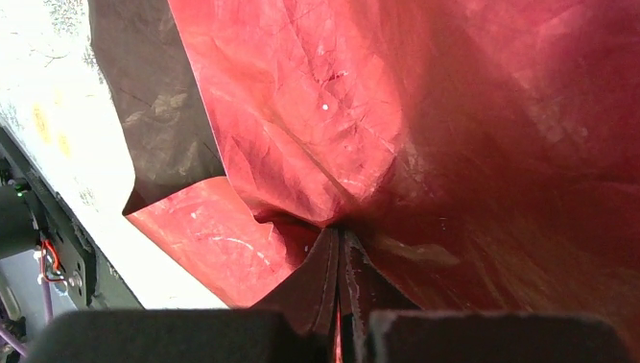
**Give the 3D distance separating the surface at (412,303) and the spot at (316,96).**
About 3 in

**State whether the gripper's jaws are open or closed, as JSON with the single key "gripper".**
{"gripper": "closed"}

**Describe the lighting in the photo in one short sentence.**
The scene is brightly lit on the left, with darker shadow over the right side.

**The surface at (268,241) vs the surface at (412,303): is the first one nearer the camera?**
No

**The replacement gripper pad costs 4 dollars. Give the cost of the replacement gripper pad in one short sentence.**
The replacement gripper pad costs 4 dollars.

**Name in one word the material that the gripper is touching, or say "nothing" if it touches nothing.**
Plastic

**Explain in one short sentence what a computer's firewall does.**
A firewall monitors network traffic and blocks connections that its rules don't allow.

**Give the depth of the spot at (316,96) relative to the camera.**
About 5 in

